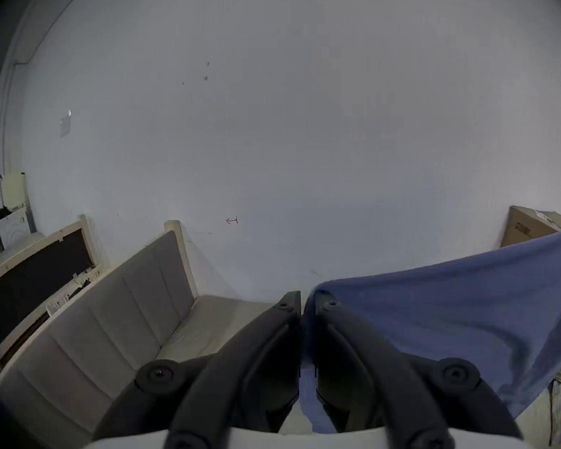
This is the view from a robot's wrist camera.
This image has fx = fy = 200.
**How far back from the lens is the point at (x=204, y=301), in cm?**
89.8 cm

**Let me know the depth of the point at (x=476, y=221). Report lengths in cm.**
57.5 cm

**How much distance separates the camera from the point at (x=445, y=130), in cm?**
49.3 cm

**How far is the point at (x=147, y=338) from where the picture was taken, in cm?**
56.3 cm

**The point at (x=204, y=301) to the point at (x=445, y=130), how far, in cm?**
121.4 cm

